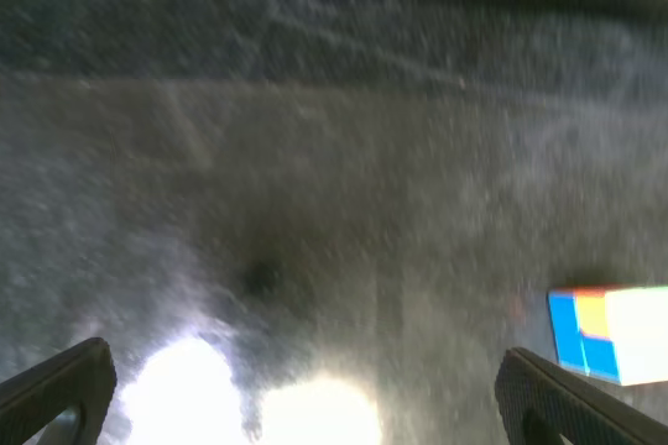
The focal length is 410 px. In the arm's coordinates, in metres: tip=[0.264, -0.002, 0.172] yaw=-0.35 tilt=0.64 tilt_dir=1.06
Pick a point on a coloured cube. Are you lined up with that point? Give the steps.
Coloured cube: pixel (622, 333)
Spot straight below the gripper: (278, 313)
Offset right in the picture ~ 0.200 m
Offset up in the picture ~ -0.007 m
Picture right, in the arm's axes = (cos(yaw), sin(yaw)) = (cos(-0.35), sin(-0.35)) = (0.939, -0.343)
Picture up, in the arm's axes = (-sin(yaw), cos(yaw)) = (0.343, 0.939)
Move = offset right * picture right + offset up * picture up = 0.200 * (0.939, -0.343) + (-0.007) * (0.343, 0.939) = (0.185, -0.075) m
New position = tip + move = (0.264, -0.002) + (0.185, -0.075) = (0.449, -0.077) m
Distance to move = sqrt(0.185**2 + (-0.075)**2) = 0.200 m
Lined up (within 0.02 m)? 0.200 >= 0.02, so no
